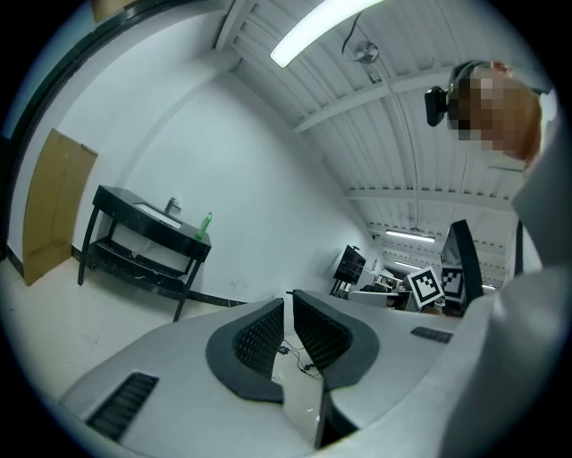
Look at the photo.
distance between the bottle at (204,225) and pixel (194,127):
1.08m
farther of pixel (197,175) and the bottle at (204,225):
pixel (197,175)
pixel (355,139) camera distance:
1.62m
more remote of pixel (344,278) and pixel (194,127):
pixel (344,278)
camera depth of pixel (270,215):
1.78m
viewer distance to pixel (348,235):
3.03m
